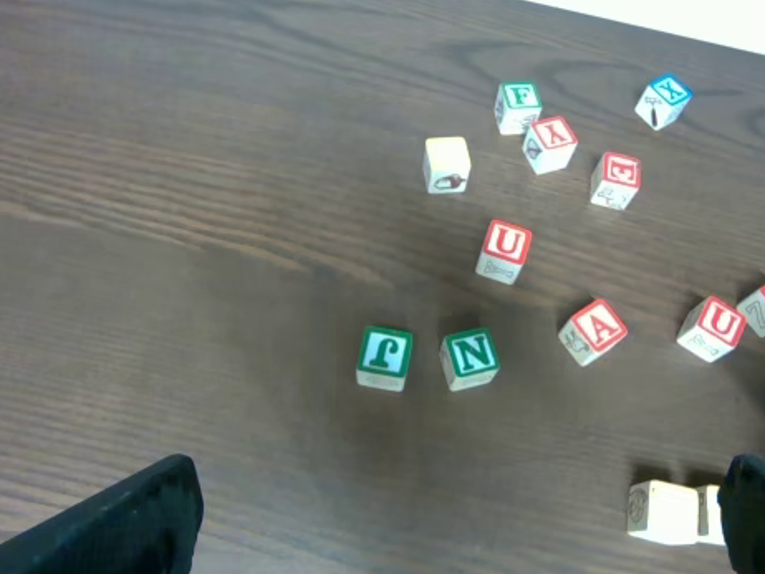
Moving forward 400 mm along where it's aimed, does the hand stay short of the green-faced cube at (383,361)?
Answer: No
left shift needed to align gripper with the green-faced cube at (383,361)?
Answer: Yes
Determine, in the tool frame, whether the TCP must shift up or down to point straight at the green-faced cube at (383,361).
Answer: Down
